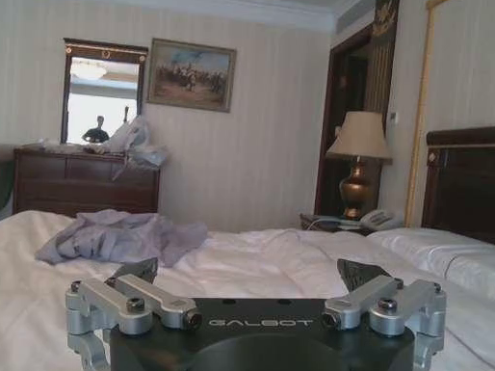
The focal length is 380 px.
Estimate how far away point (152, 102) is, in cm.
354.8
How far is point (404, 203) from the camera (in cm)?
235.1
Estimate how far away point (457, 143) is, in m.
1.875
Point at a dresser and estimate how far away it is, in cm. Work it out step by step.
Pixel: (67, 185)
Endpoints: (14, 179), (158, 189)
Apparent size = √((158 − 14)² + (189 − 179)²) = 144 px
Physical size ≈ 112.4 cm
Distance = focal length × physical size ÷ apparent size = 380 × 112.4 ÷ 144 = 296.6 cm
